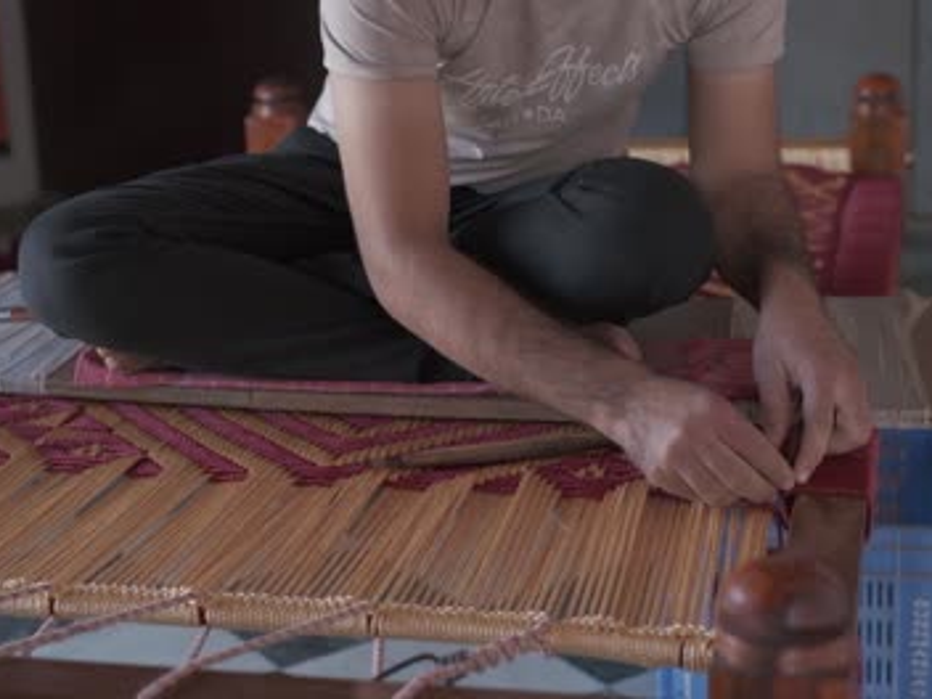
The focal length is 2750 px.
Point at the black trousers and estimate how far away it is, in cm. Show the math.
Pixel: (311, 274)
Endpoints: (19, 274), (708, 242)
Span in the image = sqrt((708 - 19)^2 + (274 - 242)^2) = 690 px
Physical span ≈ 65.0 cm
Distance from the camera = focal length * physical span / span in the image = 2750 * 65.0 / 690 = 259.1 cm
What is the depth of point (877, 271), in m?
3.132
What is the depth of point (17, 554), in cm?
227.5
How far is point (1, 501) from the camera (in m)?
2.398
